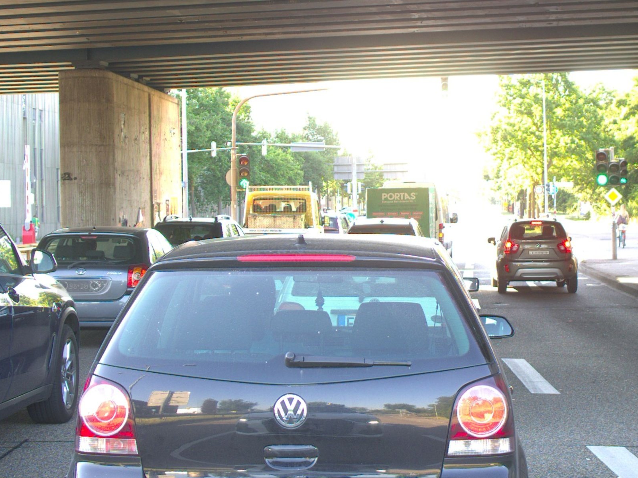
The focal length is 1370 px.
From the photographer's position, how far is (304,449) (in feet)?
14.2

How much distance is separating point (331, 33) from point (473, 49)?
440cm

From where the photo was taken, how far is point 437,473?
4.39 m

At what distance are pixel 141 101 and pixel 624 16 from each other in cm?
1220

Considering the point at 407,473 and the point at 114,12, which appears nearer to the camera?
the point at 407,473

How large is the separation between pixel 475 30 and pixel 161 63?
27.7 feet

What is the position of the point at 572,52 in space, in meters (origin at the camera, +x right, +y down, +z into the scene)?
(5.83, -4.27, 31.34)

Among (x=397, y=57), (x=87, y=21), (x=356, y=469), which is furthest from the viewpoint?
(x=397, y=57)

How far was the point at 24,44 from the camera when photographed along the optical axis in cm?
2795

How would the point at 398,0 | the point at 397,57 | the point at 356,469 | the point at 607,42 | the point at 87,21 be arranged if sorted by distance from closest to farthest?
1. the point at 356,469
2. the point at 398,0
3. the point at 87,21
4. the point at 607,42
5. the point at 397,57

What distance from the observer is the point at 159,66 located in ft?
108

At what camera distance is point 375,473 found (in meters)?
4.37

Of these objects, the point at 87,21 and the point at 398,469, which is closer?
the point at 398,469

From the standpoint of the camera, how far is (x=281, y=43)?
1183 inches

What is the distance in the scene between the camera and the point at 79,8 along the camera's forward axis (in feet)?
74.6

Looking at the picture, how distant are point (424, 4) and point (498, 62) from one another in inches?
383

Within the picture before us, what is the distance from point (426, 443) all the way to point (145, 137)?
1130 inches

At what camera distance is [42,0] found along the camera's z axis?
21992 millimetres

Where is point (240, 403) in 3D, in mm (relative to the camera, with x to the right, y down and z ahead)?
(-250, 524, 4375)

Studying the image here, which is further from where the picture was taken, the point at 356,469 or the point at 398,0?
the point at 398,0

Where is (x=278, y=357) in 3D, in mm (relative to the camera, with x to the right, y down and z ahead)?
(-139, 406, 4712)

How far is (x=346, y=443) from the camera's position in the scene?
4.41 m

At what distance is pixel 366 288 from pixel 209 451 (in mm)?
774
